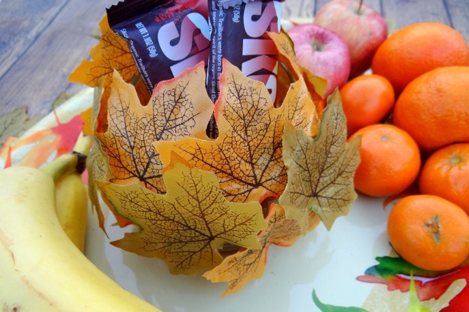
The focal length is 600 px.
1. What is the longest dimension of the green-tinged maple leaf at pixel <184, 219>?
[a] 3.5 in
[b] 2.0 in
a
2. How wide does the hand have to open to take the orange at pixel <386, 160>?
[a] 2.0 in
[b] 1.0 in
a
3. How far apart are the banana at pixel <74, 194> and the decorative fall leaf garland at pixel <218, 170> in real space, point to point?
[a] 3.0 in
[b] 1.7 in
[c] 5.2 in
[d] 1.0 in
c
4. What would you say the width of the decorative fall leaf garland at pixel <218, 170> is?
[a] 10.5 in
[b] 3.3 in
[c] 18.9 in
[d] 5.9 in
d
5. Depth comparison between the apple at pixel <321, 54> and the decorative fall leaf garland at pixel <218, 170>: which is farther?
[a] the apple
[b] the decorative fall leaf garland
a
